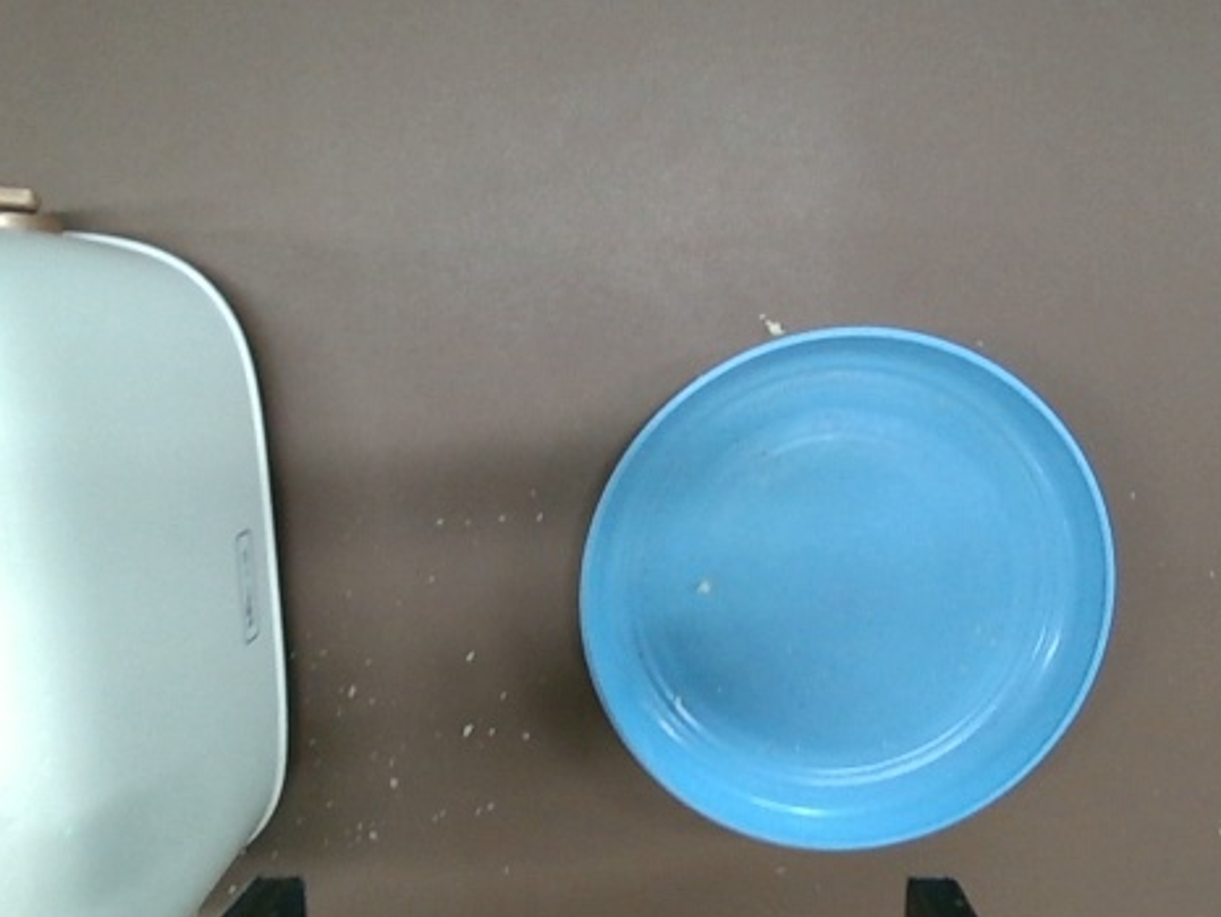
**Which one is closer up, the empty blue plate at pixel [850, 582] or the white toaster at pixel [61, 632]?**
the white toaster

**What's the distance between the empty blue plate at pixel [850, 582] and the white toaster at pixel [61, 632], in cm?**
26.4 centimetres

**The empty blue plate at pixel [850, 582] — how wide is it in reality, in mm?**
198 millimetres

